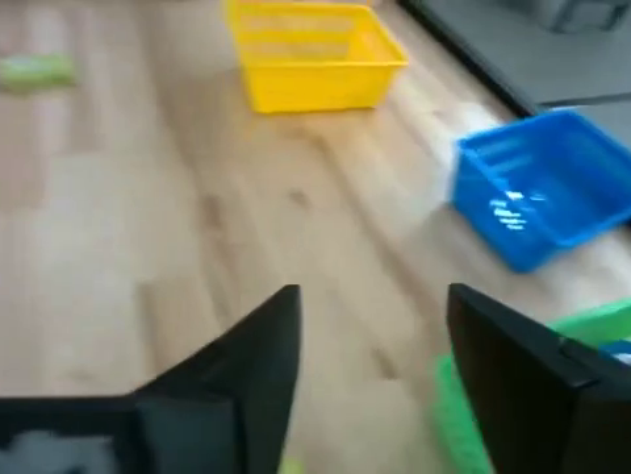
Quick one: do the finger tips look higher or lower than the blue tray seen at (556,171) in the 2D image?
The finger tips are lower in the 2D image.
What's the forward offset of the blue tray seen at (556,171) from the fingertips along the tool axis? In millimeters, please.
Roughly 310 mm.
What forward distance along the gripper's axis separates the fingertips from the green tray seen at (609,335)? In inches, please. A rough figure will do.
I'd say 5 in.
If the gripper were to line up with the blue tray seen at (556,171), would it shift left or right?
Right!
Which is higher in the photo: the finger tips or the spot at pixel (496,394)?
In the photo, the finger tips appear higher than the spot at pixel (496,394).
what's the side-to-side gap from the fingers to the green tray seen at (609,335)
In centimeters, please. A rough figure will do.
15 cm right, more or less.
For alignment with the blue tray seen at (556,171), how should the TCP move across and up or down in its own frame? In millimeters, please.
Go 195 mm right and 33 mm down.
